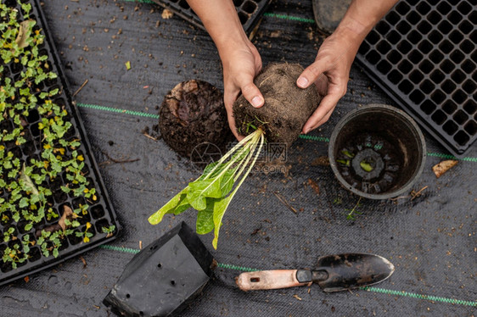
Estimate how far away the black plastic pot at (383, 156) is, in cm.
106.4
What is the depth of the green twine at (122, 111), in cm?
111.0
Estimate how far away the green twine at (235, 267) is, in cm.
106.4
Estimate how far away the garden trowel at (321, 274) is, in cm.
102.9
